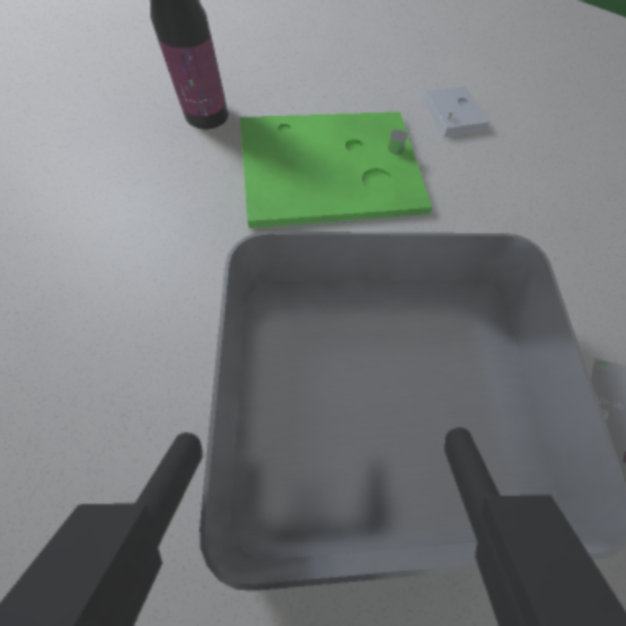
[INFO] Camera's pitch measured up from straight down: 25°
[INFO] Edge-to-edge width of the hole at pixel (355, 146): 20mm
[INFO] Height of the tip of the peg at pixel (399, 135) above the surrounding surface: 16mm
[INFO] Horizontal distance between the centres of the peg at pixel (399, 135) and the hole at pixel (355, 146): 41mm
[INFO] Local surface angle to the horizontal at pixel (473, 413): 0°
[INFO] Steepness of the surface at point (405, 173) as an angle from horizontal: 0°
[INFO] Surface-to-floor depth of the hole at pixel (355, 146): 4mm
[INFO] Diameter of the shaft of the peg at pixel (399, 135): 17mm
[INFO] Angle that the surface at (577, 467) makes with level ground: 90°
